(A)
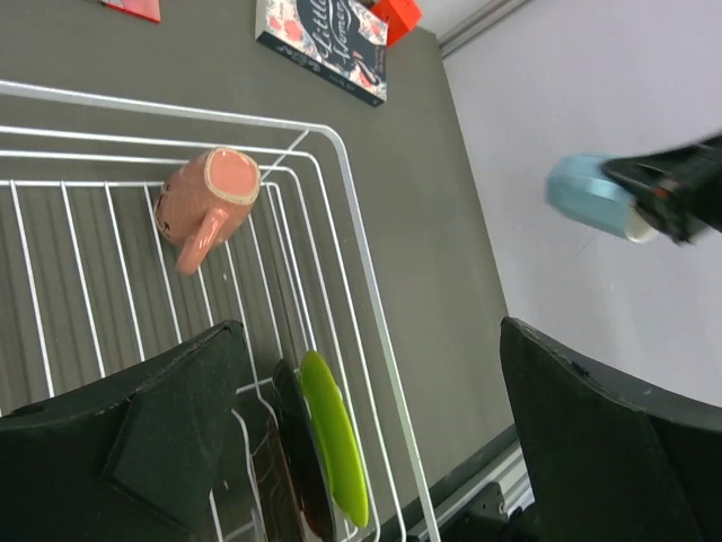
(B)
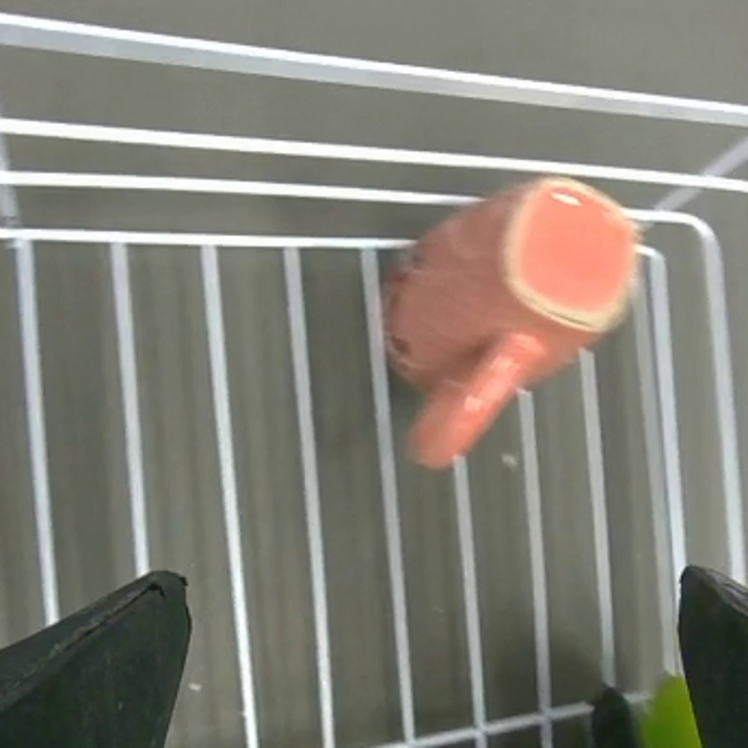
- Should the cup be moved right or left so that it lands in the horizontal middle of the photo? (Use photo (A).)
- Right
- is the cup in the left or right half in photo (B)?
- Right
